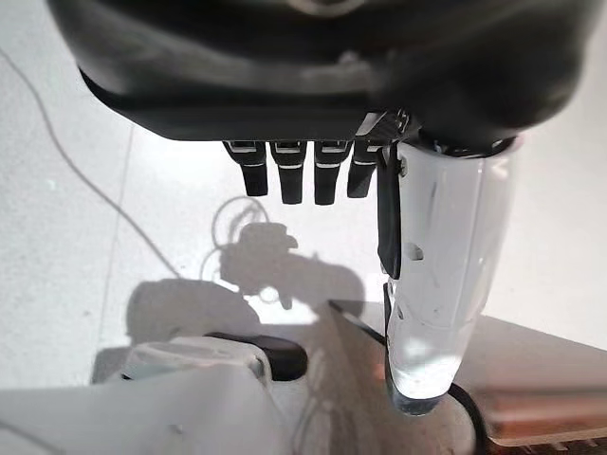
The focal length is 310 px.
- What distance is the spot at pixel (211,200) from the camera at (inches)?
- 21.7 inches
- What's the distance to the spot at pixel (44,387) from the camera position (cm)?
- 45.1 centimetres
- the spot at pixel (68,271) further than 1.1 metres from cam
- No
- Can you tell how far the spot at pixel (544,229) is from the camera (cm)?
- 66.8 centimetres
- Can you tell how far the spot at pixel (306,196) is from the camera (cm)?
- 59.3 centimetres
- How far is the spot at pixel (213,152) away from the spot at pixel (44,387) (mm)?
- 444 millimetres
